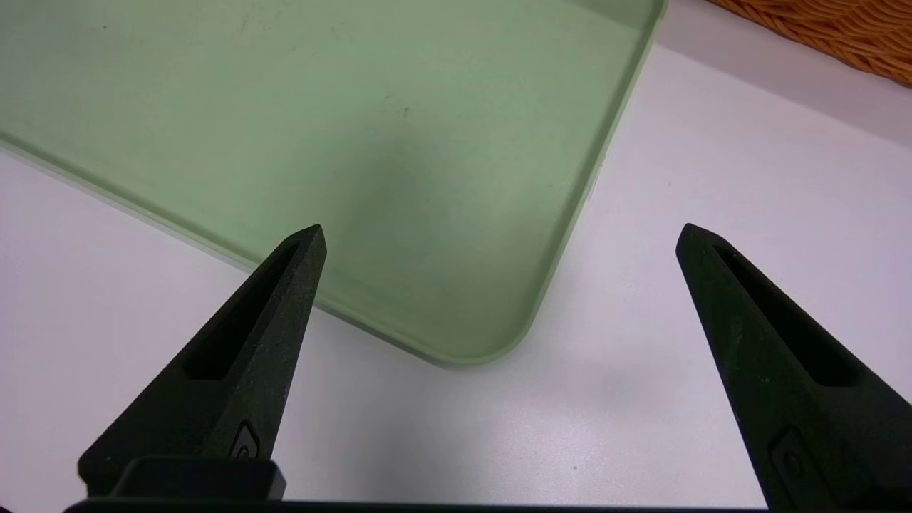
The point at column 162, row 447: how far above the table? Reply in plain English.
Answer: Its height is 0.167 metres.
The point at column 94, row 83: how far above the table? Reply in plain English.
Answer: It's 0.000 metres up.
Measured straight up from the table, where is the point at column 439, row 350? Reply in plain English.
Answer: It's 0.000 metres up.
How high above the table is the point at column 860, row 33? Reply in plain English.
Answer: Its height is 0.025 metres.
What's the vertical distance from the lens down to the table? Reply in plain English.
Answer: The camera is at 0.233 metres.
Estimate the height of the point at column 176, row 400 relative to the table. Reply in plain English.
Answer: It's 0.161 metres up.
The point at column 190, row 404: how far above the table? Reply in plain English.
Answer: It's 0.162 metres up.
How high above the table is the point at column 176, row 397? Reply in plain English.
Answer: Its height is 0.161 metres.
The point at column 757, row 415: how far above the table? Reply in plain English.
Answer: Its height is 0.147 metres.
